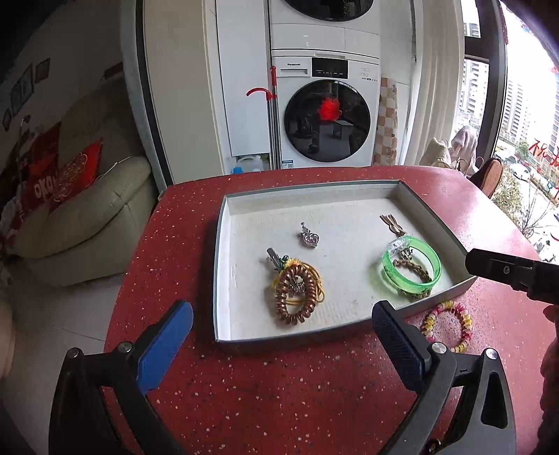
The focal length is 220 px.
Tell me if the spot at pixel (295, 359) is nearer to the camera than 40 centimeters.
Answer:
yes
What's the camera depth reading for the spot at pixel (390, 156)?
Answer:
124.0 centimeters
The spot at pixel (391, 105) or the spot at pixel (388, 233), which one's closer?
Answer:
the spot at pixel (388, 233)
